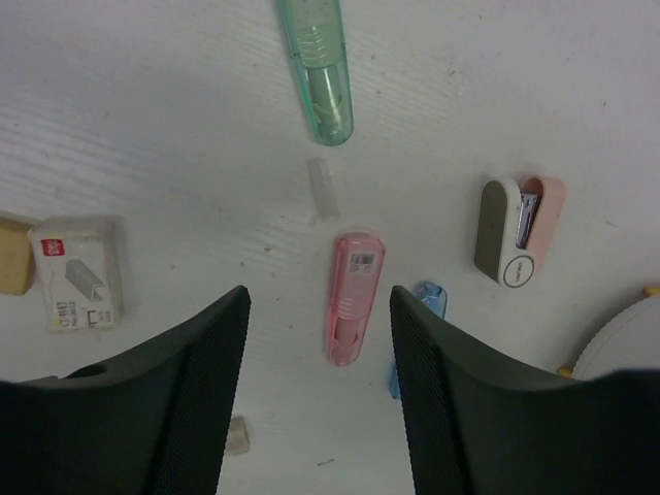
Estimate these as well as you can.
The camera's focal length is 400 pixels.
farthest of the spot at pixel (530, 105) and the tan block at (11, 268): the spot at pixel (530, 105)
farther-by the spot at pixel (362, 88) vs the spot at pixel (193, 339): 11 cm
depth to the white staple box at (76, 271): 19 cm
